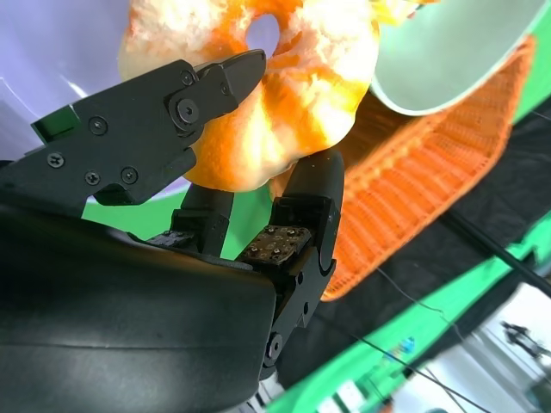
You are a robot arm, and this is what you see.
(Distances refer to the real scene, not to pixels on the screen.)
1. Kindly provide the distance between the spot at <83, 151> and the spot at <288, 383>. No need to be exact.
approx. 85 centimetres
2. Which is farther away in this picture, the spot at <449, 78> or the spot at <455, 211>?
the spot at <455, 211>
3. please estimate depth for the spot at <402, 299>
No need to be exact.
approx. 81 centimetres
